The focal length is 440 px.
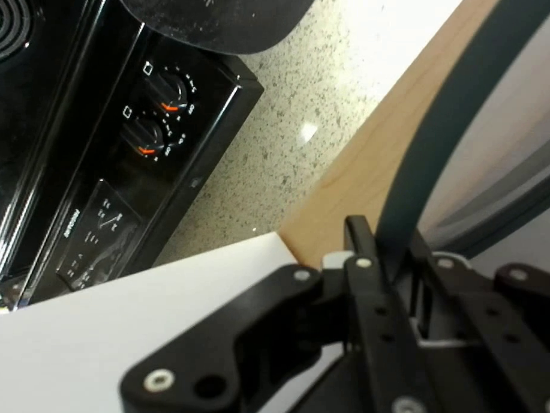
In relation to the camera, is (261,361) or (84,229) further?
(84,229)

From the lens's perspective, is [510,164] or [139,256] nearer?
[510,164]

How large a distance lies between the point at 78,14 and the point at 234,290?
1.956 ft

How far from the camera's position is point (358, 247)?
14.4 cm

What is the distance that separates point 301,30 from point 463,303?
579 mm

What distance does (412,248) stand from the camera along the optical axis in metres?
0.141

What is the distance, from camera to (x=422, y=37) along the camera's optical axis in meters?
0.511

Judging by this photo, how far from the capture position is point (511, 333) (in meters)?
0.088

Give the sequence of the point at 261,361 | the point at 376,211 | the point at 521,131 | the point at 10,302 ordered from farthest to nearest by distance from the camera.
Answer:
the point at 10,302 > the point at 376,211 > the point at 521,131 > the point at 261,361

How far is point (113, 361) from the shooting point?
18.9 cm

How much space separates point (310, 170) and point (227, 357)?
1.766ft

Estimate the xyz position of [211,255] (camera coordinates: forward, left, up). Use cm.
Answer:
(25.3, 3.6, -2.8)

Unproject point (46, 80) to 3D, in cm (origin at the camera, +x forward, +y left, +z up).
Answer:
(71.2, 35.6, 19.7)

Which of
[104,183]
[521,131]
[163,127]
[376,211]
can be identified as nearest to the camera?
[521,131]

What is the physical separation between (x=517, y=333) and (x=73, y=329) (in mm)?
172

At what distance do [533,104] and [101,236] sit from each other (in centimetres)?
66.9

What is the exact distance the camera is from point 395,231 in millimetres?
137

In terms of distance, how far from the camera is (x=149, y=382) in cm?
8.5

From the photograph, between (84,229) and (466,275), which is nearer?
(466,275)

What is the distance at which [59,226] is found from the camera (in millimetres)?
765

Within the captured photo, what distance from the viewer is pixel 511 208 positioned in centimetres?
21.2

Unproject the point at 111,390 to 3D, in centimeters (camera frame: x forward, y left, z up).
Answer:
(18.0, 6.5, -7.3)

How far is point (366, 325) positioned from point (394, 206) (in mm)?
51
